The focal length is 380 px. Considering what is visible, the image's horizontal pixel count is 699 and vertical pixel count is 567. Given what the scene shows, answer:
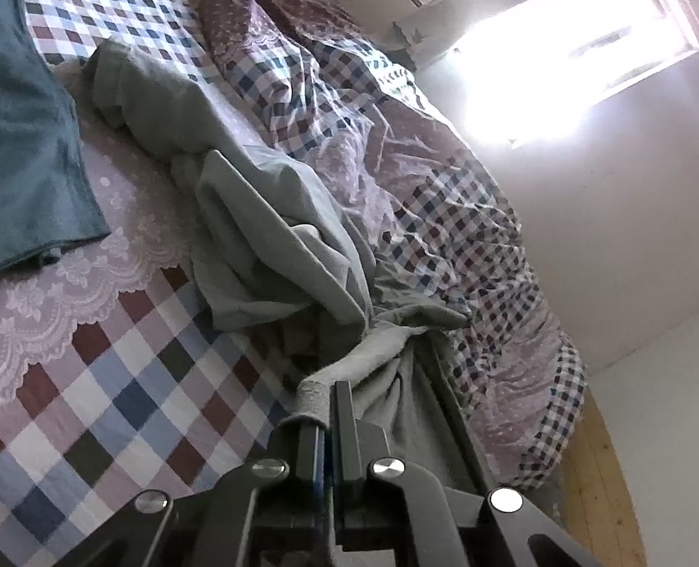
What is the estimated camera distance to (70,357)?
174mm

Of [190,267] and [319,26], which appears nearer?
[190,267]

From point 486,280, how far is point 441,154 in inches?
14.60

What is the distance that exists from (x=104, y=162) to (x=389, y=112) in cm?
75.5

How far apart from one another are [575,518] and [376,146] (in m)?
1.401

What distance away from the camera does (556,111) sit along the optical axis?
3.993ft

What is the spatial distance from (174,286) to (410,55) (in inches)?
45.45

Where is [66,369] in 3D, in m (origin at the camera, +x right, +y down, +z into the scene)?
(-0.162, 0.049, 0.169)

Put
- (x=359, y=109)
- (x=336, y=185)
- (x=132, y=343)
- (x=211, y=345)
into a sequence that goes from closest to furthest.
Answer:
(x=132, y=343)
(x=211, y=345)
(x=336, y=185)
(x=359, y=109)

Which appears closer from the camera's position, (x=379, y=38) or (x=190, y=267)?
(x=190, y=267)

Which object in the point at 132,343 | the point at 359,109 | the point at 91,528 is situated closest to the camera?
the point at 91,528

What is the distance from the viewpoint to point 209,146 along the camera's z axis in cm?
31.3

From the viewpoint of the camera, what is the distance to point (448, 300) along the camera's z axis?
0.926 m

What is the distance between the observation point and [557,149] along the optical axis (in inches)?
48.52

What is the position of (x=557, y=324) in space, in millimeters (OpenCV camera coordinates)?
(748, 139, 1214)

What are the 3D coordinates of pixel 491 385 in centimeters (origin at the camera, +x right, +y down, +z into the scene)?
(39.8, 28.1, 98.4)

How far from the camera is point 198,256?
12.20 inches

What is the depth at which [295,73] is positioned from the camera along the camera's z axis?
66.3 cm

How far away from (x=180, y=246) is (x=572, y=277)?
1.570 metres

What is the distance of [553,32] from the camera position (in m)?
1.090

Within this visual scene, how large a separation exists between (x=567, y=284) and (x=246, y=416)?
154.9 centimetres

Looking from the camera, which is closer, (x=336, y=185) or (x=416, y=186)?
(x=336, y=185)

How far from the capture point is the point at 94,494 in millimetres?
151
